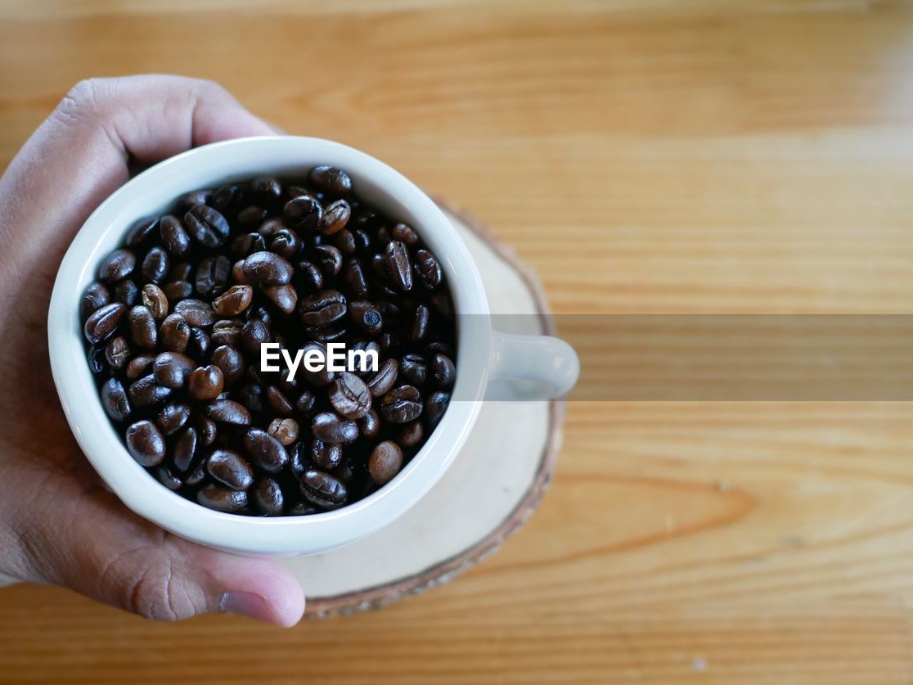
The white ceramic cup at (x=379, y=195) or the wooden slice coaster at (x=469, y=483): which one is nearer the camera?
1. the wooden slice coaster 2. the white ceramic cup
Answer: 2
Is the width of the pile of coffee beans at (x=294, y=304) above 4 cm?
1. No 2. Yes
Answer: 2
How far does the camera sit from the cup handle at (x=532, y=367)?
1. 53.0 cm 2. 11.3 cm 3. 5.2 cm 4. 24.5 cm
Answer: 4
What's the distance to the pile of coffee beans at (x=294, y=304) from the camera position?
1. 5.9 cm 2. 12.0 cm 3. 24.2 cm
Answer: 3
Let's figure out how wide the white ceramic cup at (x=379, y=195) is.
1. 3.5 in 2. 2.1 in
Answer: 1
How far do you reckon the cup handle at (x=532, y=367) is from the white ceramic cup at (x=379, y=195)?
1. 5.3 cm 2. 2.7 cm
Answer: 1
